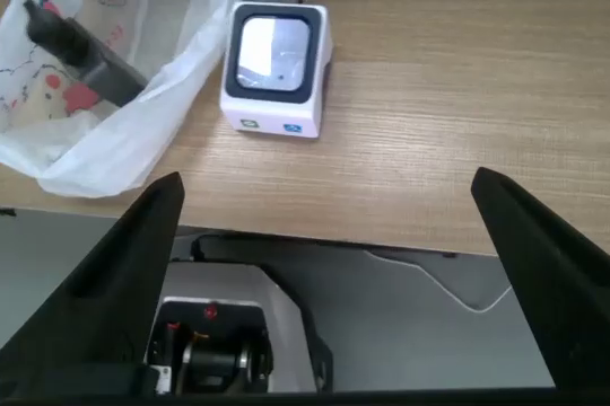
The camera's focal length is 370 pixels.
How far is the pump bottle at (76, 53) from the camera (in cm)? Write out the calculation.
True span ~ 3.6 cm
Endpoints: (67, 66), (92, 35)
Span in the image = sqrt((92 - 67)**2 + (66 - 35)**2) = 40 px
Depth = focal length * true span / span in the image = 370 * 3.6 / 40 = 33.3 cm
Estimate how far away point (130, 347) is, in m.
0.080
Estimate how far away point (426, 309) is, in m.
1.031
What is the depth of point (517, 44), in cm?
37.0
